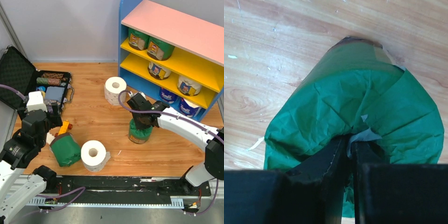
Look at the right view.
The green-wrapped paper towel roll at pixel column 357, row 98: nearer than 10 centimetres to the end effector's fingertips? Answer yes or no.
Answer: Yes
